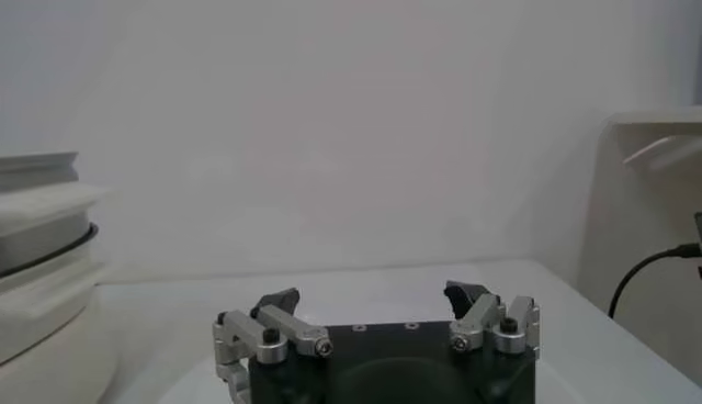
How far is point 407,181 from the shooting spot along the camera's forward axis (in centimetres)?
54.9

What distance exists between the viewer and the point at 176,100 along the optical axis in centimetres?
53.0

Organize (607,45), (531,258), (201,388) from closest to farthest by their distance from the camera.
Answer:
1. (201,388)
2. (607,45)
3. (531,258)

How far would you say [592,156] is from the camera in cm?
52.9

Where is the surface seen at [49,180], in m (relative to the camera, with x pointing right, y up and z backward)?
(-0.232, 0.022, -0.272)

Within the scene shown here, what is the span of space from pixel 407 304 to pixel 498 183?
0.235 meters

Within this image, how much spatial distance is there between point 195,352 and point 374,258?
0.293 meters

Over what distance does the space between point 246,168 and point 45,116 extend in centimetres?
31.5

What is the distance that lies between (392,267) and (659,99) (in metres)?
0.453

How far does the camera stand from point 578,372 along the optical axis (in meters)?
0.312

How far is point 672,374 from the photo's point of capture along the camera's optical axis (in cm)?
30.2

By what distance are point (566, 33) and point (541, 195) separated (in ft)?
0.744

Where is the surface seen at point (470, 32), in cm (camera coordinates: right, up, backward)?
(15.8, 24.1, -49.0)

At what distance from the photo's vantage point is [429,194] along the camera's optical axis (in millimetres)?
553

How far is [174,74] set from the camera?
52.0 cm

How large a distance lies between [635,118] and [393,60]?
0.324 metres

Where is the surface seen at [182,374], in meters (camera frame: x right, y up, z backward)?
(-0.168, -0.162, -0.351)

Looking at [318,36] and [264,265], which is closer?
[318,36]

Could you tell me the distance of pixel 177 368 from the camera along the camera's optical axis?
0.364 metres

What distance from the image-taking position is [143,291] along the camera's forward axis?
1.853 feet

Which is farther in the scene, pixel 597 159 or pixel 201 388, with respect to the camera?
pixel 597 159

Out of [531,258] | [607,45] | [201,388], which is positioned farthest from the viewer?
[531,258]

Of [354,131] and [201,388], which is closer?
[201,388]
